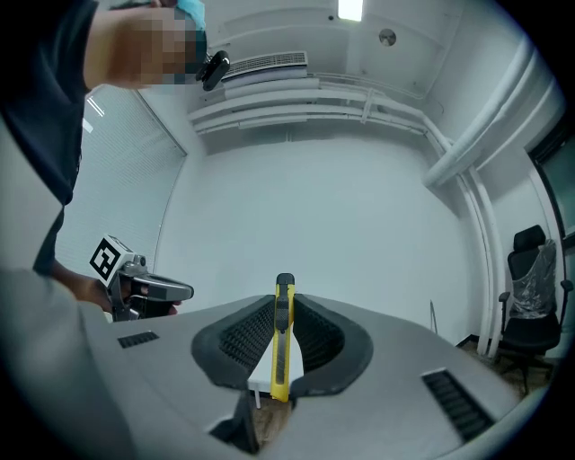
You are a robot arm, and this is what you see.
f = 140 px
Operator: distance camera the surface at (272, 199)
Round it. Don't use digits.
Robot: One hundred thirty centimetres
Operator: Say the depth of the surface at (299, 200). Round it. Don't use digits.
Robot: One hundred twenty-seven centimetres
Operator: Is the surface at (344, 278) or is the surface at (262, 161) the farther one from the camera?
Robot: The surface at (262, 161)
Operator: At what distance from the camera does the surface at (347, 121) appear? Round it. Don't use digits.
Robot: One hundred sixty-nine centimetres
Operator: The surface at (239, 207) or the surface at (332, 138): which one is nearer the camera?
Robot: The surface at (239, 207)
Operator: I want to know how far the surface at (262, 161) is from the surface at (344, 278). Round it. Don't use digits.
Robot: One hundred forty-eight centimetres
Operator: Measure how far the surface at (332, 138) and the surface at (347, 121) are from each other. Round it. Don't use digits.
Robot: Fifty-nine centimetres
